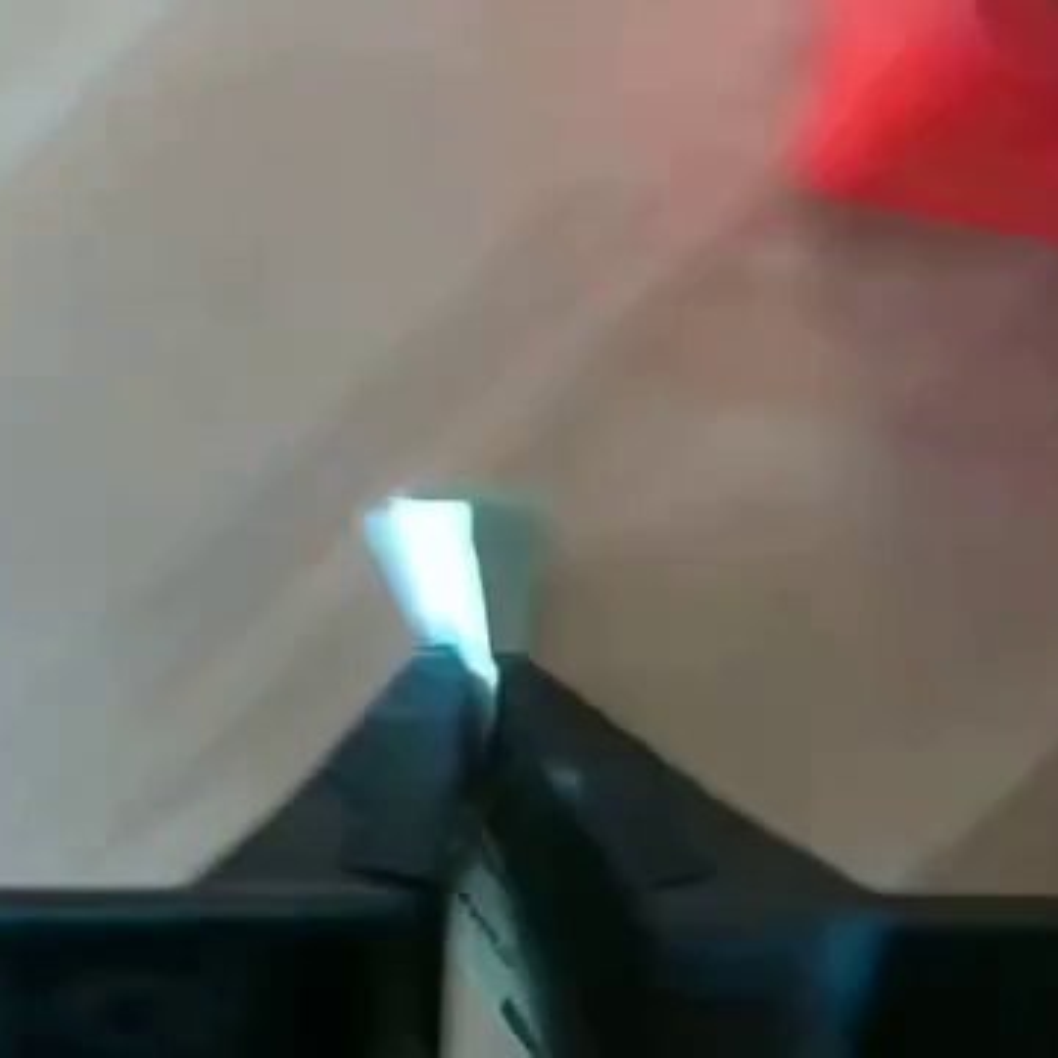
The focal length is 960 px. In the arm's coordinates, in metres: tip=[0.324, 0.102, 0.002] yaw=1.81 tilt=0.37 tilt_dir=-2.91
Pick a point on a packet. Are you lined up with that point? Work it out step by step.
Packet: pixel (451, 639)
Going straight down, the gripper lands at: (480, 701)
Gap right in the picture ≈ -0.003 m
Gap up in the picture ≈ 0.007 m
Picture right, in the arm's axes = (cos(yaw), sin(yaw)) = (cos(1.81), sin(1.81)) = (-0.237, 0.972)
Picture up, in the arm's axes = (-sin(yaw), cos(yaw)) = (-0.972, -0.237)
Move = gap right × picture right + gap up × picture up = -0.003 × (-0.237, 0.972) + 0.007 × (-0.972, -0.237) = (-0.006, -0.005) m
New position = tip + move = (0.324, 0.102) + (-0.006, -0.005) = (0.318, 0.097) m
Length of the move = √((-0.006)² + (-0.005)²) = 0.008 m
Lined up (within 0.02 m)? 0.008 < 0.02, so yes
